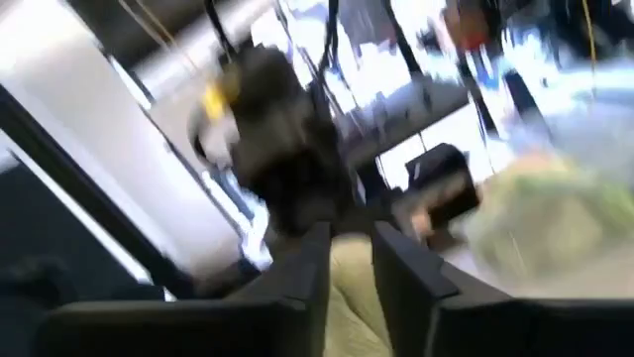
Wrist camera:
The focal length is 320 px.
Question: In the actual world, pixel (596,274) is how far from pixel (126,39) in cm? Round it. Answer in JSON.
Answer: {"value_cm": 390}

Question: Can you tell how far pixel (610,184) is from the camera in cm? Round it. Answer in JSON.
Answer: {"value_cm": 42}

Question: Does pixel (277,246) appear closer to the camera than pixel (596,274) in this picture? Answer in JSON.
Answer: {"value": true}

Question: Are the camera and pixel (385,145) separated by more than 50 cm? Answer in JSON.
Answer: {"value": true}

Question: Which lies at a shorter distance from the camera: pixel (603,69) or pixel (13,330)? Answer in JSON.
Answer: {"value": "pixel (13,330)"}

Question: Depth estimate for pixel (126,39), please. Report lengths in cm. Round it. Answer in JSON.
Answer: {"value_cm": 317}

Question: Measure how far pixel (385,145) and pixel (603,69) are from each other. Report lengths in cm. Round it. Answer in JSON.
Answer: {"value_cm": 264}

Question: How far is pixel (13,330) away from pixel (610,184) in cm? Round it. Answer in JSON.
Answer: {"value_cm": 100}

